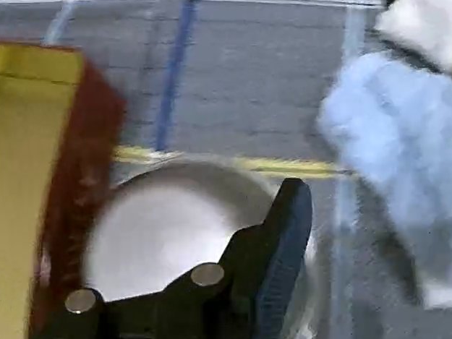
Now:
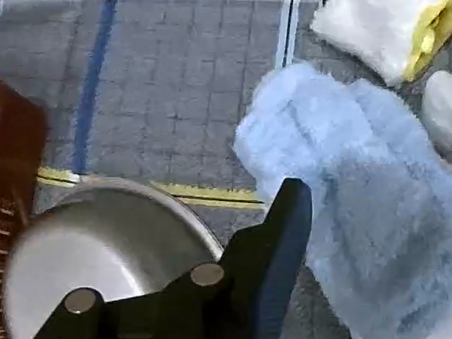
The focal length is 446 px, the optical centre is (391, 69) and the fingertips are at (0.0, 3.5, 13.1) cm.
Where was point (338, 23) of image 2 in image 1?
[402, 21]
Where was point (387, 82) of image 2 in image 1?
[443, 70]
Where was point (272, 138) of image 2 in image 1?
[356, 108]
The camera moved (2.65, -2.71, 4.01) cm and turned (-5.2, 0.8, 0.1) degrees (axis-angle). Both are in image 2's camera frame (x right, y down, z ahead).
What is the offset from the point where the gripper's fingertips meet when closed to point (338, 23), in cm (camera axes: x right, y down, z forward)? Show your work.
In image 1: (402, 21)
Lens distortion: small
Without the rotation = (402, 21) rotated by (5.2, -0.8, -0.1) degrees = (396, -20)
Parallax in x = 396 - 338 = 58 px
Pixels from centre = 396 - 391 = 5 px
Depth = (focal length * move right - pixels from centre * move ahead) / parallax = (446 * 2.65 - 5 * 4.01) / 58 = (1181.9 - 20.05) / 58 = 1161.85 / 58 = 20.0 cm
Right of the camera = (x - centre x) * depth / focal length = (338 - 391) * 20.0 / 446 = -2.4 cm
Down from the camera = (y - centre y) * depth / focal length = (23 - 69) * 20.0 / 446 = -2.1 cm
Offset = (right, down, depth) - fingertips = (-2.4, -2.1, 20.0) - (0.0, 3.5, 13.1) = (-2.4, -5.6, 6.9) cm
Between the fingers? no
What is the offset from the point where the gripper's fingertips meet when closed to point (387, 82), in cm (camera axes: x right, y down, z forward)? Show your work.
In image 1: (443, 70)
Lens distortion: small
Without the rotation = (443, 70) rotated by (5.2, -0.8, -0.1) degrees = (437, 29)
Parallax in y = 29 - 82 = -53 px
Pixels from centre = 29 - 69 = -40 px
Depth = (focal length * move down - pixels from centre * move ahead) / parallax = (446 * (-2.71) - (-40) * 4.01) / (-53) = (-1208.66 - (-160.4)) / (-53) = -1048.26 / (-53) = 19.8 cm
Right of the camera = (x - centre x) * depth / focal length = (387 - 391) * 19.8 / 446 = -0.2 cm
Down from the camera = (y - centre y) * depth / focal length = (82 - 69) * 19.8 / 446 = 0.6 cm
Offset = (right, down, depth) - fingertips = (-0.2, 0.6, 19.8) - (0.0, 3.5, 13.1) = (-0.2, -2.9, 6.7) cm
Between the fingers? no
